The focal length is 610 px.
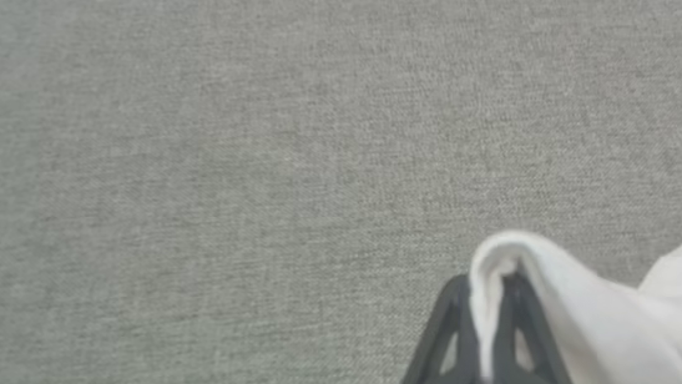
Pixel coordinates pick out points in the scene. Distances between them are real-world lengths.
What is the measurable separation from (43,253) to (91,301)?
0.078 ft

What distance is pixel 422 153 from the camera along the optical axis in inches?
7.25

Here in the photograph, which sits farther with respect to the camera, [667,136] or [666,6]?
[666,6]

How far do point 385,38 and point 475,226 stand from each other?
0.090 m

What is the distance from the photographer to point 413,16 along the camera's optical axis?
9.08 inches

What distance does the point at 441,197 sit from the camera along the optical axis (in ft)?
0.566

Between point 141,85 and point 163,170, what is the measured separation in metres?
0.042

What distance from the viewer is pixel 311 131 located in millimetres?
199

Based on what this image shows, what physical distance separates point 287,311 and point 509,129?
3.33 inches

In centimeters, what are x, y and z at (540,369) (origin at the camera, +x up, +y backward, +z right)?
(-2.4, -7.7, 2.6)

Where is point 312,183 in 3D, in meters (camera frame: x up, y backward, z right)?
(0.002, -0.185, -0.007)

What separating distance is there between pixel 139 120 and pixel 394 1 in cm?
9.8

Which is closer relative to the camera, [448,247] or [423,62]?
[448,247]

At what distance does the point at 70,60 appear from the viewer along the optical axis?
0.806 ft

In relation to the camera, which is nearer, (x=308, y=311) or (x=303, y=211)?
(x=308, y=311)

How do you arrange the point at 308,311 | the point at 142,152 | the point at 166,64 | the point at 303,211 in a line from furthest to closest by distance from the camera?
1. the point at 166,64
2. the point at 142,152
3. the point at 303,211
4. the point at 308,311

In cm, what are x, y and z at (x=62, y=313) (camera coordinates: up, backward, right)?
(-3.1, -17.3, -6.7)

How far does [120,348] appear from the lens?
16.3 cm

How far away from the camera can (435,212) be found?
169 mm

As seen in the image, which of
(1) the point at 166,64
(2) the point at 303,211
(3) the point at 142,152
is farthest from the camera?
(1) the point at 166,64

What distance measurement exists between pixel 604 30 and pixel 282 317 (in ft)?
0.485

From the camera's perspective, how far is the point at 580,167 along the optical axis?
17.0 cm

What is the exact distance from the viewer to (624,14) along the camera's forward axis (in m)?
0.213
